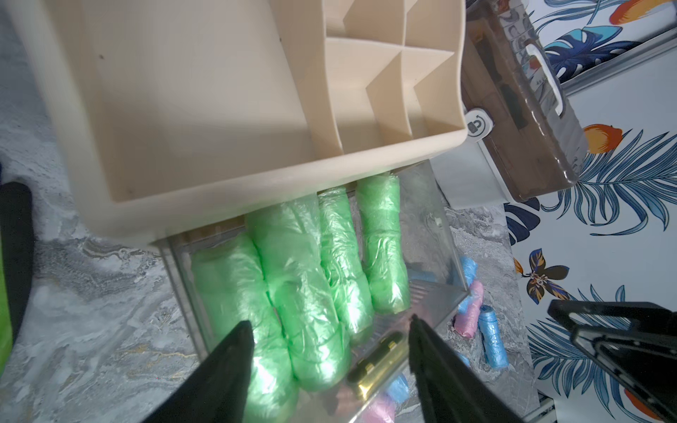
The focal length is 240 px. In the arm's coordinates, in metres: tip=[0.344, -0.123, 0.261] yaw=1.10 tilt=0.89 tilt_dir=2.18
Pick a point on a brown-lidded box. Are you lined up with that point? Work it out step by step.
Brown-lidded box: at (513, 109)
Where the gripper would land if lowered vertically: (291, 316)
Offset right in the image ≈ 0.364 m
Offset up in the image ≈ 0.259 m
Image right, in the arm's axes = (cos(yaw), sin(yaw)) = (cos(1.10), sin(1.10)) = (0.454, 0.891)
Image up, in the arm's axes = (-sin(yaw), cos(yaw)) = (-0.891, 0.454)
Move = offset right × image right + offset up × image up = 0.364 × (0.454, 0.891) + 0.259 × (-0.891, 0.454) = (-0.066, 0.442) m
Target = tip + move = (0.344, -0.123) + (-0.066, 0.442) = (0.278, 0.319) m
Distance to move = √((-0.066)² + 0.442²) = 0.447 m
Lined up (within 0.02 m)? 0.447 ≥ 0.02, so no
